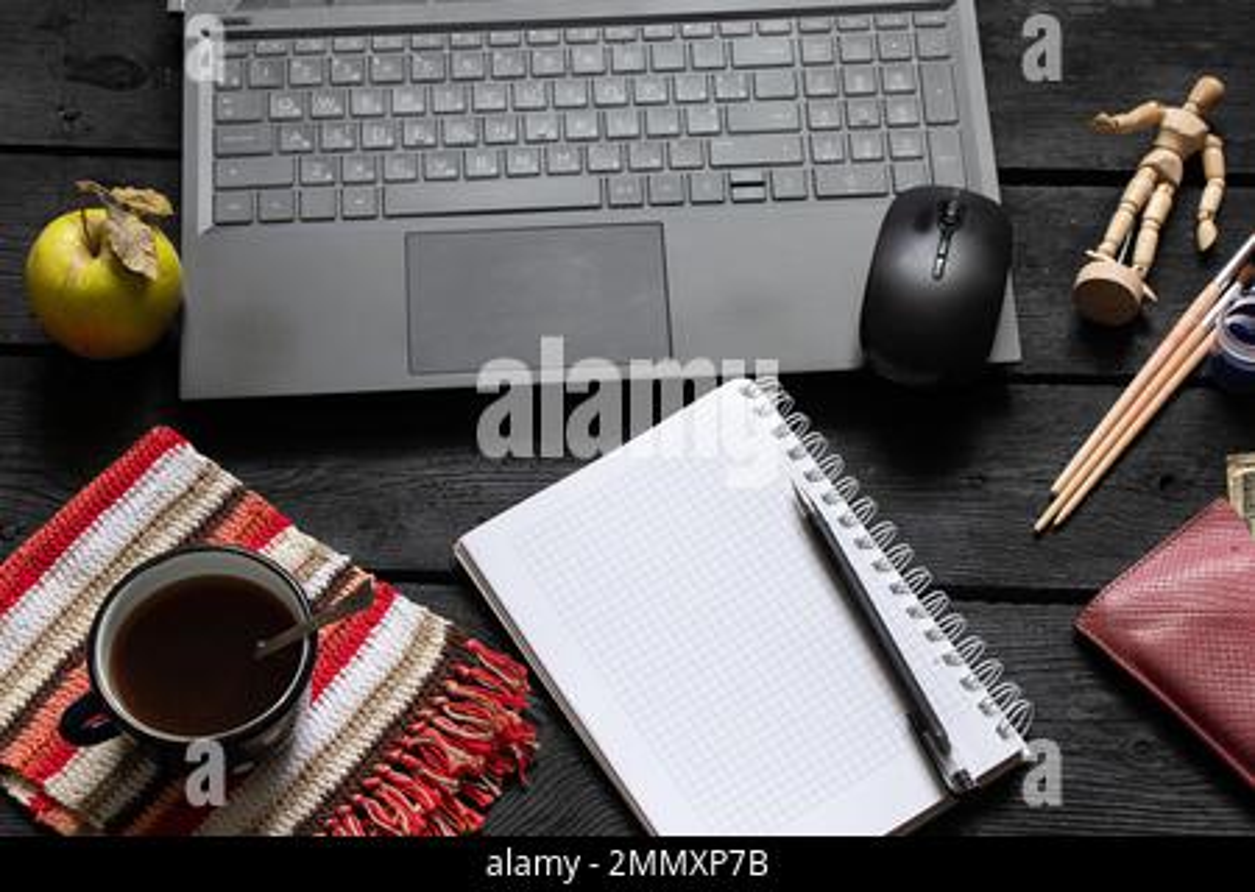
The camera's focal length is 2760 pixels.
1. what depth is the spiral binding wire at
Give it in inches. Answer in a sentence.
From the viewpoint of this photo, the spiral binding wire is 44.6 inches away.
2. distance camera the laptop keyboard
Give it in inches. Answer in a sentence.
The laptop keyboard has a depth from the camera of 45.6 inches.
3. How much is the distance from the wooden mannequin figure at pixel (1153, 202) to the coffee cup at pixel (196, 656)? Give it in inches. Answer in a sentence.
The estimated distance from the coffee cup at pixel (196, 656) to the wooden mannequin figure at pixel (1153, 202) is 17.5 inches.
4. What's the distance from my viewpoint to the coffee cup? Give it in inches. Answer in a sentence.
The camera sees the coffee cup at a depth of 41.4 inches.
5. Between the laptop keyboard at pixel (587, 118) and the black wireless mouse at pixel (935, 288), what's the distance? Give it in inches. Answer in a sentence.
The laptop keyboard at pixel (587, 118) and the black wireless mouse at pixel (935, 288) sit about 6.6 inches from each other.
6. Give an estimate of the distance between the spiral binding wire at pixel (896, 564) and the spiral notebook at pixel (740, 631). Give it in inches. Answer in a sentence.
Taking depth into account, the spiral binding wire at pixel (896, 564) and the spiral notebook at pixel (740, 631) are 2.8 inches apart.
